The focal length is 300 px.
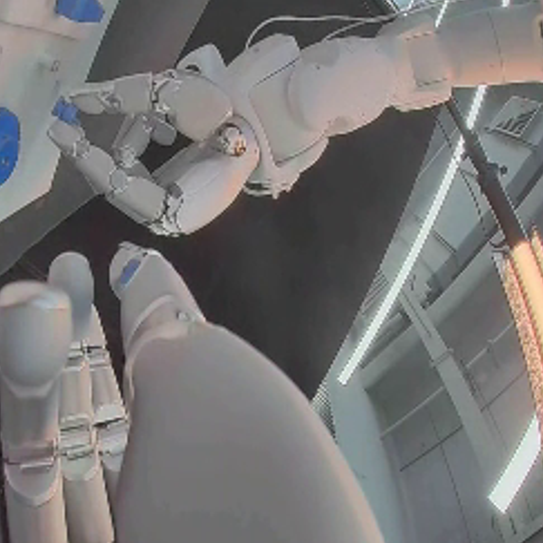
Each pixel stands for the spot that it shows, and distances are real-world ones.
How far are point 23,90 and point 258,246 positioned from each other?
0.871m

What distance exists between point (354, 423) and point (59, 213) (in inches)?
88.07

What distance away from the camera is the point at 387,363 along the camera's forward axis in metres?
3.076

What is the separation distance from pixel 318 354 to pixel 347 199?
0.504 meters

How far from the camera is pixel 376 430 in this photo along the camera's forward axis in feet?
8.158

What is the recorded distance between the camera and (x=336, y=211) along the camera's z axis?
3.629 ft

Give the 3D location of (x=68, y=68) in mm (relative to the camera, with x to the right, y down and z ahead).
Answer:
(-181, -178, 240)

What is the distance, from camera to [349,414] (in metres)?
2.201

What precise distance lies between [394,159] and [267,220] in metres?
0.529

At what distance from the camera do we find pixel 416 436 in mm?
2407

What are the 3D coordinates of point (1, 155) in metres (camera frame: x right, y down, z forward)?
(-0.196, -0.088, 0.169)

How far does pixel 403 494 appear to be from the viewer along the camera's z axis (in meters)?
2.154

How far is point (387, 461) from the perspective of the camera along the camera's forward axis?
229.7 cm

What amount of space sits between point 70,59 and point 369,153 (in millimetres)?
1015

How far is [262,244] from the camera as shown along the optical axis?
41.18 inches

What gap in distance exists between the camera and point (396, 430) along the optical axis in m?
2.620

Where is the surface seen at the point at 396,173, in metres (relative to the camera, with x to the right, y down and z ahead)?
(0.481, -0.306, 1.146)

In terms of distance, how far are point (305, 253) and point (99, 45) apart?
89.6 cm
